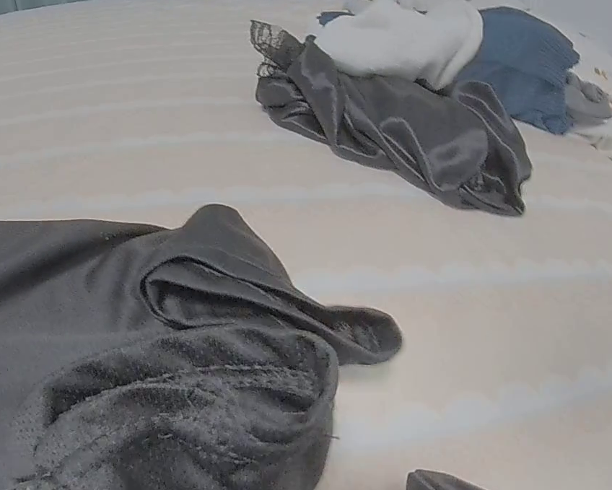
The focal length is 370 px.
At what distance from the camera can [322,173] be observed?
26.5cm

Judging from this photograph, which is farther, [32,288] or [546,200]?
[546,200]

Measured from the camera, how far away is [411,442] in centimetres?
13.4

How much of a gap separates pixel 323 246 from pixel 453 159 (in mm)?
125

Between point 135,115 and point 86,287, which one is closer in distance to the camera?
point 86,287

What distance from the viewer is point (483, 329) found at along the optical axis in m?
0.184

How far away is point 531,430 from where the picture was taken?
0.146m

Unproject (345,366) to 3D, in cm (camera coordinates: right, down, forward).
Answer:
(1.8, 5.1, 15.6)

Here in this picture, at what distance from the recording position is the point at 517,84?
40.6 cm

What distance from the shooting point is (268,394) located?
0.104 meters

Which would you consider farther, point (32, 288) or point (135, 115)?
point (135, 115)

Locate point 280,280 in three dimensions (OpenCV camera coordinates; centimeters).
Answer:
(-0.9, 1.3, 14.0)

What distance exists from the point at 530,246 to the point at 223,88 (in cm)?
30.6

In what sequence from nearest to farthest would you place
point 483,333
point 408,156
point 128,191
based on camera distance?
point 483,333 < point 128,191 < point 408,156

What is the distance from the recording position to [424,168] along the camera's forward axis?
261mm

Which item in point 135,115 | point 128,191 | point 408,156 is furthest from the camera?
point 135,115

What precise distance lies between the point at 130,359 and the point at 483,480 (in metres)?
0.141

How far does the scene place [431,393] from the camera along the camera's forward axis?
0.153 m

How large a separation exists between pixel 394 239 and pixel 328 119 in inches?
4.64

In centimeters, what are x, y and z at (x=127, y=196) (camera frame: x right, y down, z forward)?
(-10.9, -3.2, 21.5)

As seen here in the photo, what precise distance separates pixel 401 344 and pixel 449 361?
2.8 cm

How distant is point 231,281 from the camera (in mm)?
136

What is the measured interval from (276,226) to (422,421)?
0.418ft
